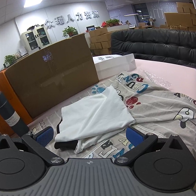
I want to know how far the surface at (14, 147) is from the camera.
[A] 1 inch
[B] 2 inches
[B]
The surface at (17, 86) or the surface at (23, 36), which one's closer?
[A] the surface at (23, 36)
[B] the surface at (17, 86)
[B]
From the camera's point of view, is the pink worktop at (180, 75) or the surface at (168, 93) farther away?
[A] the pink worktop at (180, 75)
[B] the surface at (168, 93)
[A]
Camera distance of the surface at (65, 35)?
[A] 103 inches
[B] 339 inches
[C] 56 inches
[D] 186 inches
[A]
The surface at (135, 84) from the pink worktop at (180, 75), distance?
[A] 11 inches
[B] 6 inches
[A]
